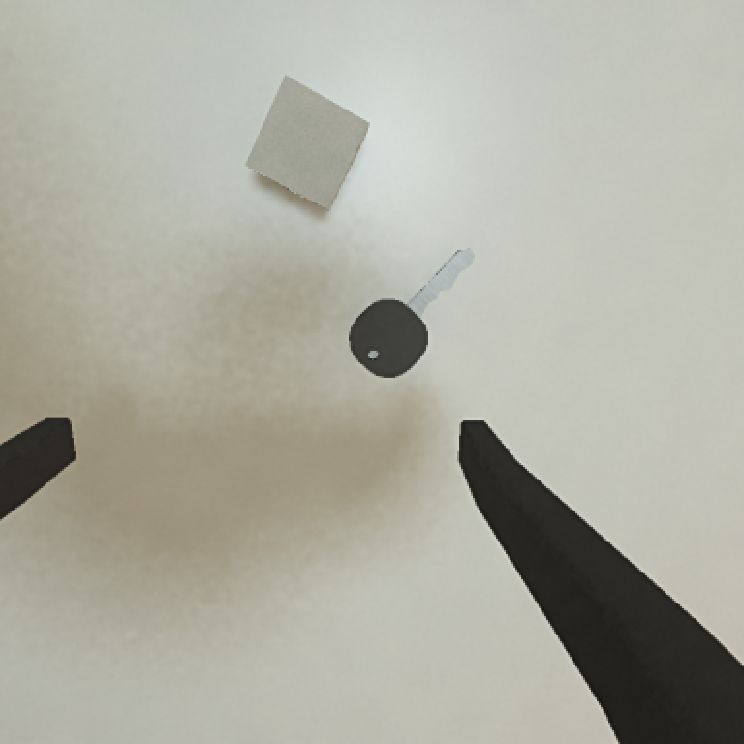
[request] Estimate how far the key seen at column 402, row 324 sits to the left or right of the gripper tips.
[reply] right by 0.039 m
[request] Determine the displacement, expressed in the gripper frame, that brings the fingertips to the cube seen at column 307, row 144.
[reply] right by 0.008 m, up by 0.075 m and forward by 0.049 m
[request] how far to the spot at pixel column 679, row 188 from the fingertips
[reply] approximately 0.174 m
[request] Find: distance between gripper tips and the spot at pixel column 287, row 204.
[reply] approximately 0.096 m
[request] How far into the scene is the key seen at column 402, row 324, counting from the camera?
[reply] approximately 0.210 m
